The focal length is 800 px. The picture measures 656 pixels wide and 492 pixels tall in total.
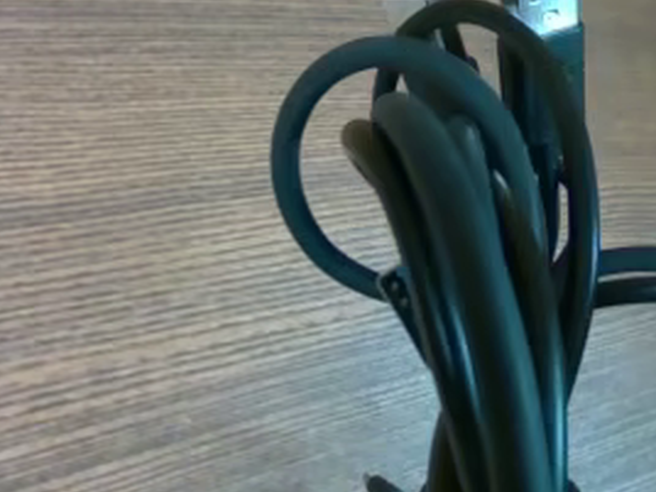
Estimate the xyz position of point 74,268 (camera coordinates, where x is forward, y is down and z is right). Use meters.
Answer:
(0.241, 0.006, -0.068)

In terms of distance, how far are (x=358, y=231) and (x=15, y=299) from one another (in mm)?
105

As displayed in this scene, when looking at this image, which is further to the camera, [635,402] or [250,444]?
[635,402]

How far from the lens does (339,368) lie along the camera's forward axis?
267mm

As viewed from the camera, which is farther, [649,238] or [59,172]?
[649,238]

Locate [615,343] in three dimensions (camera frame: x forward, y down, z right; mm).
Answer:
(321, 42, 121)

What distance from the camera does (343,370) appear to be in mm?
267

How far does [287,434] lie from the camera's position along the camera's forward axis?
25.5cm

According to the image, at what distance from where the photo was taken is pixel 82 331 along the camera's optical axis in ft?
0.78

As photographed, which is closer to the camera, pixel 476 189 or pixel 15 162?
pixel 476 189

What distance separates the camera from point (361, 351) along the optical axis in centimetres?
27.1

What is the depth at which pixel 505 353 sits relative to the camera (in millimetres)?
69

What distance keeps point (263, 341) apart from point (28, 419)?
0.07 metres

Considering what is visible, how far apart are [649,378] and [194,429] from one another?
0.635 ft

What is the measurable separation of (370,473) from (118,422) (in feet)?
0.26

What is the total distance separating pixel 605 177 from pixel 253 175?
0.16 meters

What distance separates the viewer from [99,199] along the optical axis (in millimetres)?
248

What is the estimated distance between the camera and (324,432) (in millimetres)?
260

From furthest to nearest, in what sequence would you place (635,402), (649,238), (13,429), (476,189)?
(649,238) → (635,402) → (13,429) → (476,189)

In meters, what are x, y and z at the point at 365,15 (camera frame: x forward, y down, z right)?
(0.302, -0.086, 0.015)

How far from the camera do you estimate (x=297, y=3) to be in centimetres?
29.1

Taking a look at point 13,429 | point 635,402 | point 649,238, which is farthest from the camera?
point 649,238

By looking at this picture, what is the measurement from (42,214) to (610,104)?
0.24 meters
